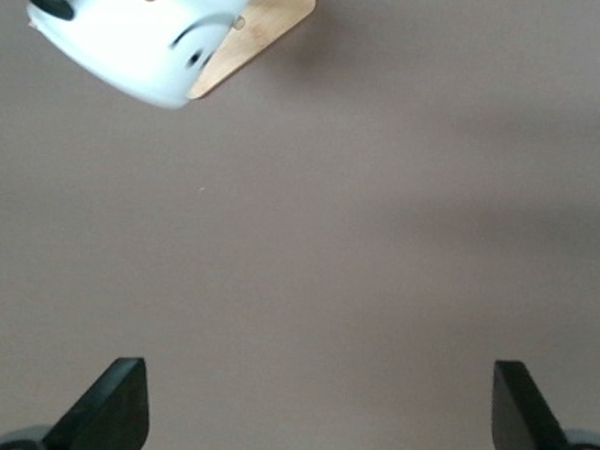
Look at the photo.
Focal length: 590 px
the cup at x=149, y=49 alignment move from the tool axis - Left: 9.2 cm, up: 11.0 cm
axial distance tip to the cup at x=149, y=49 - 13.2 cm
